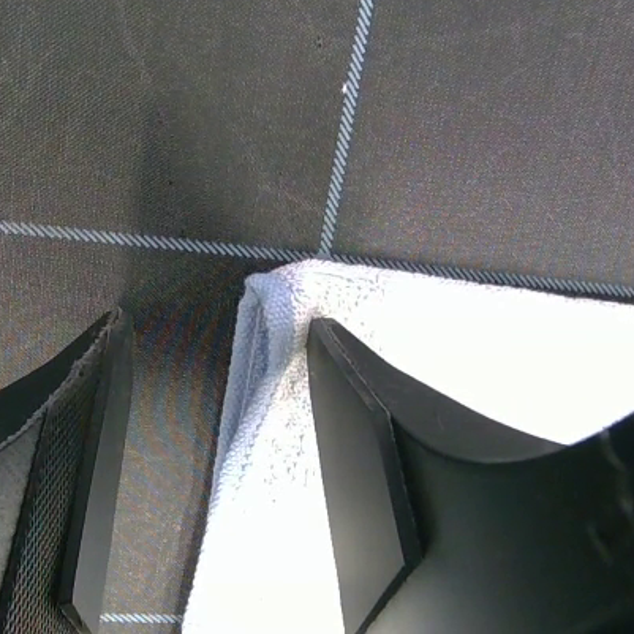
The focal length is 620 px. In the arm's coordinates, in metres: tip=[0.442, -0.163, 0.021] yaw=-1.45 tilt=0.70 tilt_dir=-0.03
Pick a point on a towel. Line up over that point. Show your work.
Towel: at (554, 366)
Where the gripper would land: (216, 325)
Error right in the picture ≈ 0.090 m
Error up in the picture ≈ -0.013 m
Picture right, in the arm's axes = (cos(yaw), sin(yaw)) = (cos(-1.45), sin(-1.45)) = (0.121, -0.993)
Picture up, in the arm's axes = (-sin(yaw), cos(yaw)) = (0.993, 0.121)
Move = error right × picture right + error up × picture up = 0.090 × (0.121, -0.993) + (-0.013) × (0.993, 0.121) = (-0.002, -0.091) m
New position = tip + move = (0.442, -0.163) + (-0.002, -0.091) = (0.440, -0.254) m
Distance to move = √((-0.002)² + (-0.091)²) = 0.091 m
Lined up before the move (within 0.02 m)? 0.091 ≥ 0.02, so no
